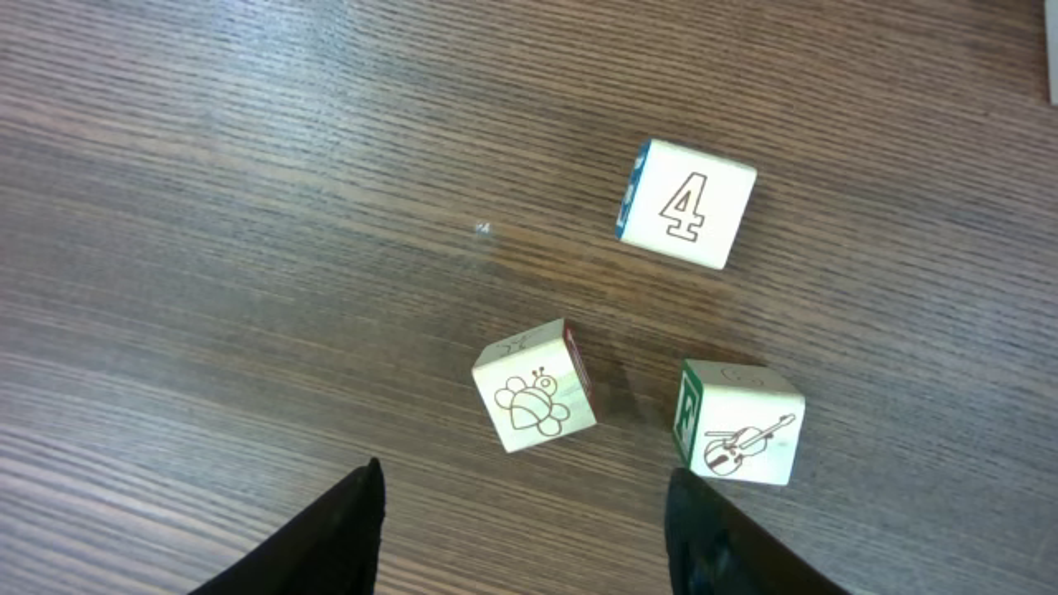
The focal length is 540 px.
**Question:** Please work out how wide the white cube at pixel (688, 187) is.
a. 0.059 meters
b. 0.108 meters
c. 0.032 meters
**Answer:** c.

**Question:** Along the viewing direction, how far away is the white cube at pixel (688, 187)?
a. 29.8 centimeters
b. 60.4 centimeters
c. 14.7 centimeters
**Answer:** c.

